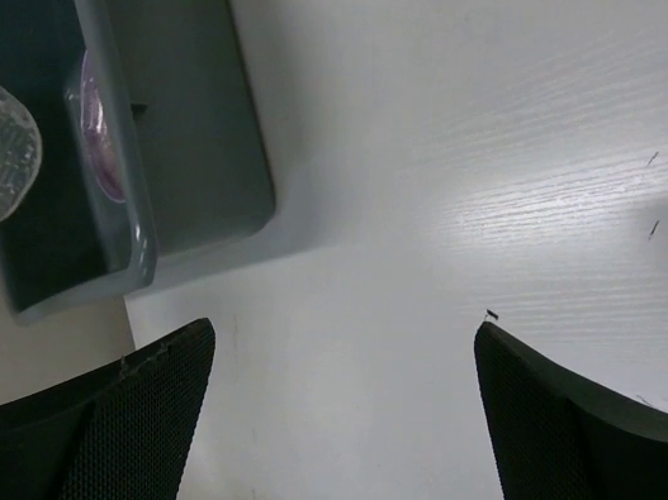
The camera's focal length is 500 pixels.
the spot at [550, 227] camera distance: 28.1 cm
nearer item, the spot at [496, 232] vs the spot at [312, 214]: the spot at [496, 232]
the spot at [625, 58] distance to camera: 24.0 cm
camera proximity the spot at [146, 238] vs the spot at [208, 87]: the spot at [146, 238]
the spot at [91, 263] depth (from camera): 77.4 cm
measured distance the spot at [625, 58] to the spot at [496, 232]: 11.6 cm
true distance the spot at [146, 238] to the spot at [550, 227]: 26.2 cm
